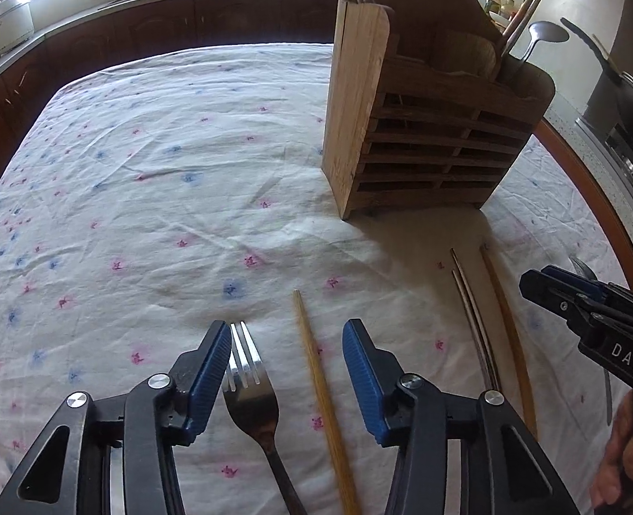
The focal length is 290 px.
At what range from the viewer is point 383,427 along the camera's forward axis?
0.068 metres

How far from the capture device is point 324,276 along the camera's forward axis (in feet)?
0.574

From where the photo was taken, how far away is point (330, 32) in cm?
101.8

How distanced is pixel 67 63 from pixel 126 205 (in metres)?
1.358

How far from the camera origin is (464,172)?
0.189 m

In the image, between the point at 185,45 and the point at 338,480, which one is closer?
the point at 338,480

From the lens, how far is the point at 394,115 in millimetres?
135

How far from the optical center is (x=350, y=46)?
0.132 m

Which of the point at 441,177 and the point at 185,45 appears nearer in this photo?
the point at 441,177

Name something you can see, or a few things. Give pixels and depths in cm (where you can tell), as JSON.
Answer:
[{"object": "table", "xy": [132, 178], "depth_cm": 19.4}, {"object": "wooden utensil holder", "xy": [421, 130], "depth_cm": 14.9}, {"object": "pan", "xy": [630, 98]}, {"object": "wooden chopstick", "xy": [322, 391], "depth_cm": 13.8}, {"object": "steel fork", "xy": [250, 391], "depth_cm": 12.4}]

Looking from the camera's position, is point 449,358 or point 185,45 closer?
point 449,358

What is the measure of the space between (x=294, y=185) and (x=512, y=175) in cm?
26.6

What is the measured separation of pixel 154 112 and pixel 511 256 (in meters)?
0.372

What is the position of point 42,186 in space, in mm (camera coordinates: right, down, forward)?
(-255, -68, 178)

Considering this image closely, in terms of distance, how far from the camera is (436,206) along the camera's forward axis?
223 millimetres

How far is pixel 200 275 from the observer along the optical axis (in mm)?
162

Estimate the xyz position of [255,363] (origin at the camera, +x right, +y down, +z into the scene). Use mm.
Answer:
(-29, 52, 135)

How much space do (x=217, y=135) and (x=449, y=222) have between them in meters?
0.209
